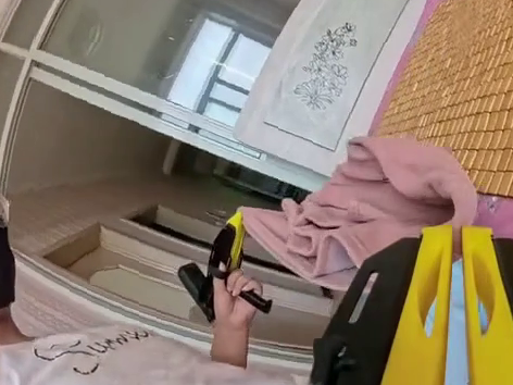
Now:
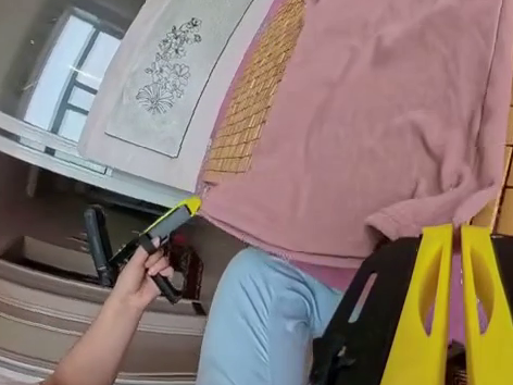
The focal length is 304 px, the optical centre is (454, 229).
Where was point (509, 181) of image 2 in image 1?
out of view
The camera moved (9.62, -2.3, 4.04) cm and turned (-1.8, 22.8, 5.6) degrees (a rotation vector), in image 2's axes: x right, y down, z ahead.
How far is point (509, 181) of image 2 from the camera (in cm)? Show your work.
In image 1: out of view, so can't triangulate
Estimated depth ≈ 24.3 cm
